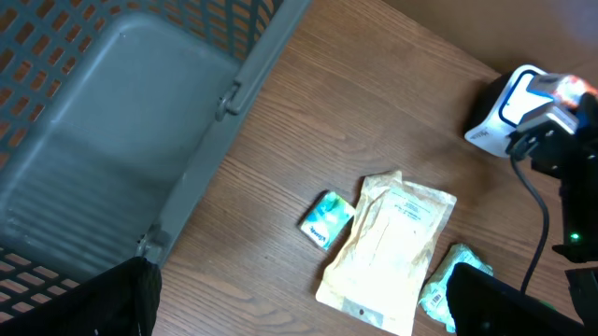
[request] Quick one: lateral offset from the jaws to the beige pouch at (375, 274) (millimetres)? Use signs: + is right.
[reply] +108
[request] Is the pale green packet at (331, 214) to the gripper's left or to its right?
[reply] right
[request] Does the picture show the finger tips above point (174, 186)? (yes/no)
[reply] no
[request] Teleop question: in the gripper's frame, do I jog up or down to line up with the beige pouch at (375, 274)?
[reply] down
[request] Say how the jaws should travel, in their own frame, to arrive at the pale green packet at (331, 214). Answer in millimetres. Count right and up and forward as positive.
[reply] (+45, -180, +296)
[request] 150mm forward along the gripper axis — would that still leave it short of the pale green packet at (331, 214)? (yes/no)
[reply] yes
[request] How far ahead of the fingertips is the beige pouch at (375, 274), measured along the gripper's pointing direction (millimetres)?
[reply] 254
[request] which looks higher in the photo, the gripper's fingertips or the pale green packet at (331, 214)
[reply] the pale green packet at (331, 214)
